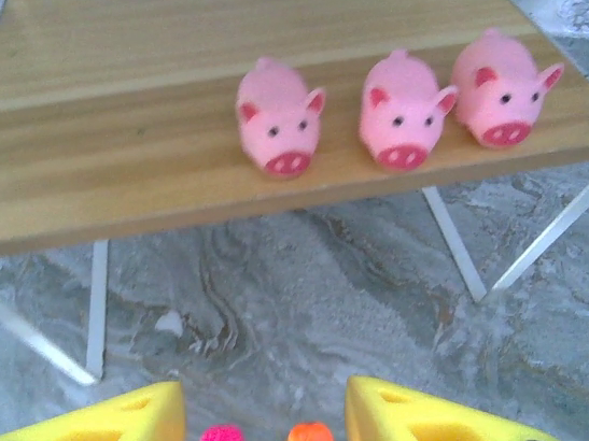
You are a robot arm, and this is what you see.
The small pink plastic pig at (503, 88) measures 1.5 in across.
When the wooden board at (99, 134) and the small pink plastic pig at (503, 88) are compared by camera distance, the farther is the wooden board.
